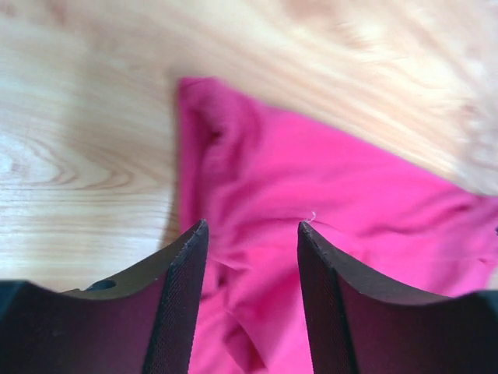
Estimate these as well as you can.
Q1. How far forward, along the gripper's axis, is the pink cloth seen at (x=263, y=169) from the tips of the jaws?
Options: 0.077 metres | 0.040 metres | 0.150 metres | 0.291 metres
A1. 0.077 metres

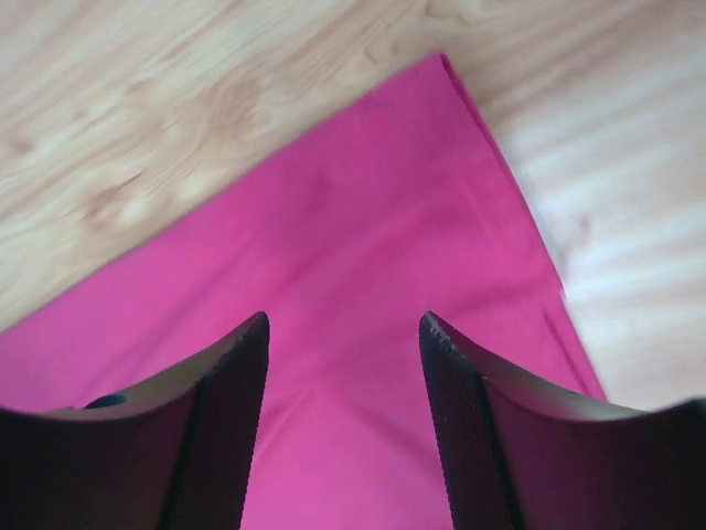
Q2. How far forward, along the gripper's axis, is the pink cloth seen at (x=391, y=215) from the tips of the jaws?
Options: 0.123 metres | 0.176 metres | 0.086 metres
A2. 0.086 metres

